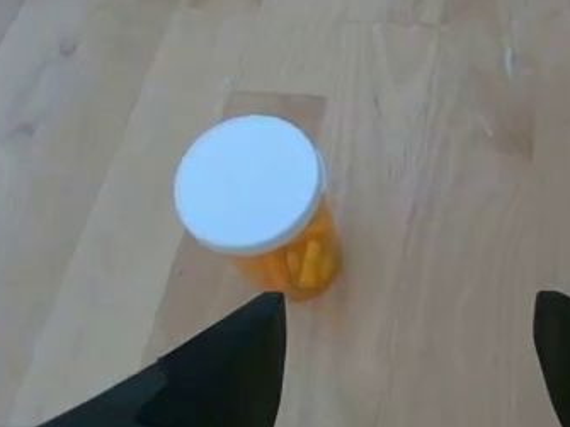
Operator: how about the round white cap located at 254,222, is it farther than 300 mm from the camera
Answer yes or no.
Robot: no
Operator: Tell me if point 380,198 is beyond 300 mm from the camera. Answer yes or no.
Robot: no
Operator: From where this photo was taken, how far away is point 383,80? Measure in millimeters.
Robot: 251
